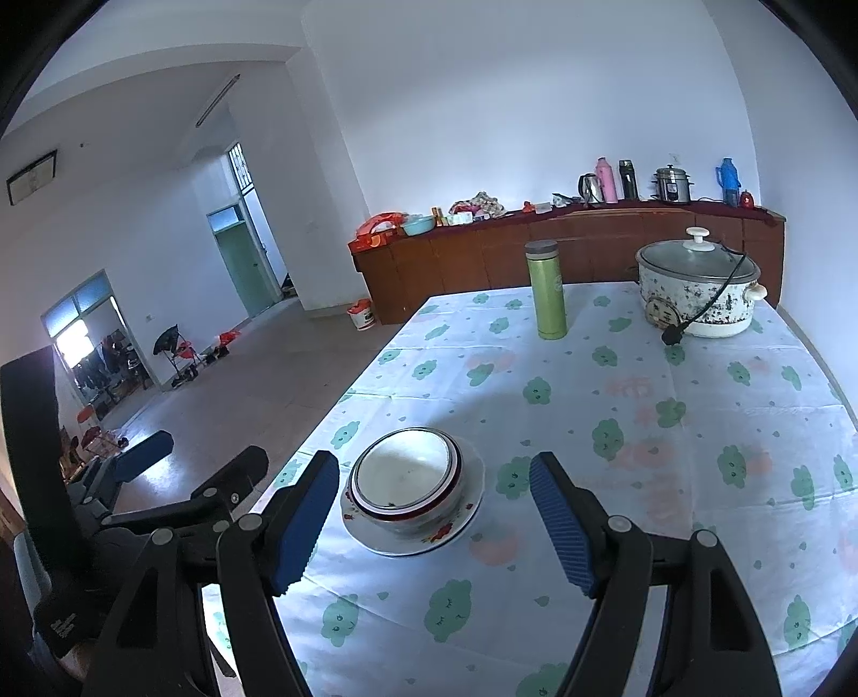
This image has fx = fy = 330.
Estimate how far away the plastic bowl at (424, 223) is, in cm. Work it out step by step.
Real span: about 27.2 cm
Edges: (403, 229), (435, 221)
Span in pixels = sqrt((435 - 403)^2 + (229 - 221)^2) = 33 px
Depth = focal length * real span / span in pixels = 330 * 27.2 / 33 = 272.0 cm
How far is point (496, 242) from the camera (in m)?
2.259
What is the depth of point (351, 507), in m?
0.362
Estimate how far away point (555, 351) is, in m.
0.573
